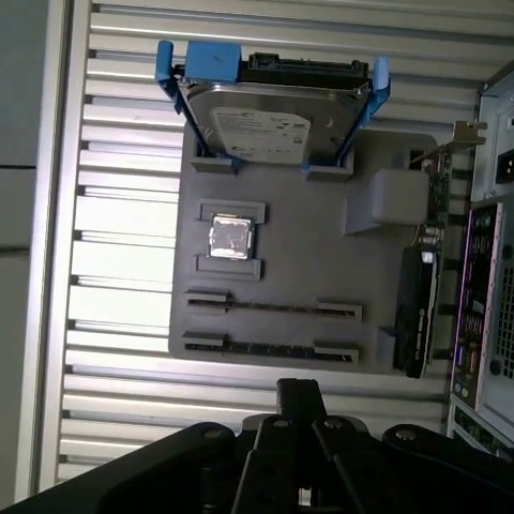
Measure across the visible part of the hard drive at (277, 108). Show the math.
True span ~ 11.0 cm
Opposite edges: (172, 99), (369, 117)
Span in the image = sqrt((369 - 172)**2 + (117 - 99)**2) = 198 px
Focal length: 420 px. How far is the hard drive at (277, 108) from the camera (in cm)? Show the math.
Distance = focal length * true span / span in the image = 420 * 11.0 / 198 = 23.3 cm
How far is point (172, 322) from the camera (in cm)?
36.1
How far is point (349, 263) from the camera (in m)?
0.360
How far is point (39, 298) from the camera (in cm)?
36.7
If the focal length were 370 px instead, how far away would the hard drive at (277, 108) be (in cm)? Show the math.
Distance = focal length * true span / span in the image = 370 * 11.0 / 198 = 20.6 cm
